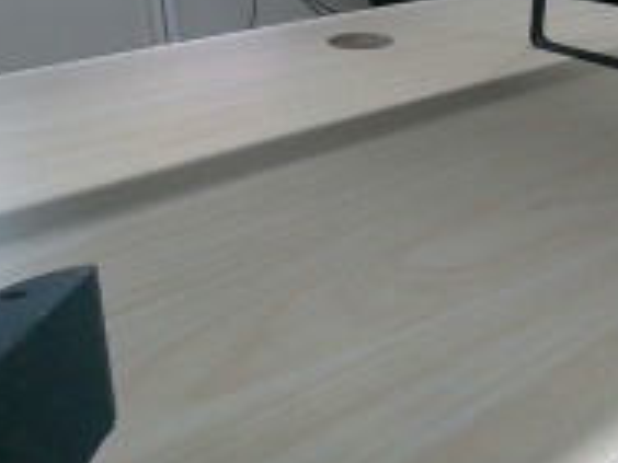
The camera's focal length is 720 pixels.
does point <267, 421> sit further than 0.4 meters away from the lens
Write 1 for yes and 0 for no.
0
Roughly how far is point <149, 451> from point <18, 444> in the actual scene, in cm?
12.6 centimeters
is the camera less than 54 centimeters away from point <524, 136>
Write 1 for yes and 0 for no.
1
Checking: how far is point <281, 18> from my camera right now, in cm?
182.3 centimeters
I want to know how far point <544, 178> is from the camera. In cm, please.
32.9 centimeters
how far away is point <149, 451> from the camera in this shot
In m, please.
0.197 meters
